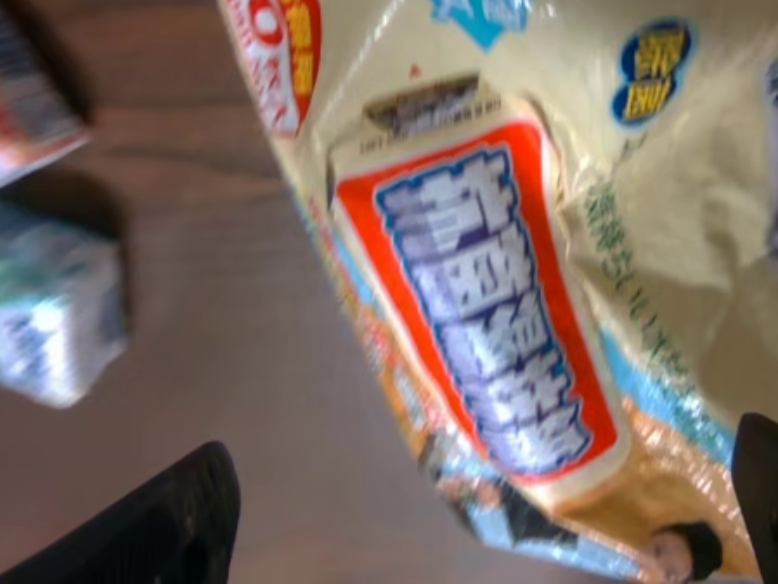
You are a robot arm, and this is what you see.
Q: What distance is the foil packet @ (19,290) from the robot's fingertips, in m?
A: 0.142
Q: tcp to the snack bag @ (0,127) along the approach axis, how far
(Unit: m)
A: 0.064
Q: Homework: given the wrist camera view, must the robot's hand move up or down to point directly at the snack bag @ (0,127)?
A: up
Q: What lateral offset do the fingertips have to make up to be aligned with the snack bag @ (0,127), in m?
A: left by 0.113
